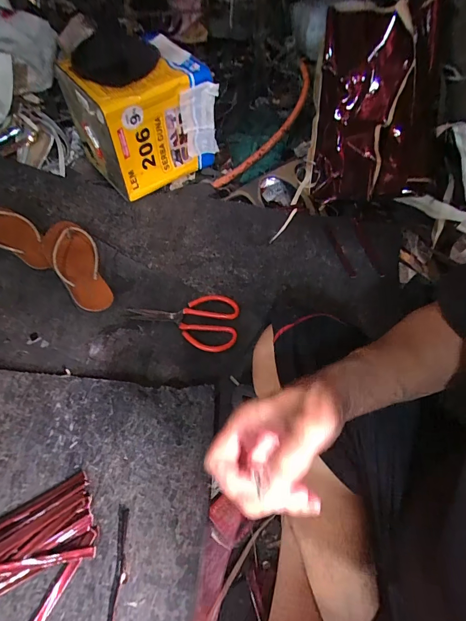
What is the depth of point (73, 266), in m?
0.688
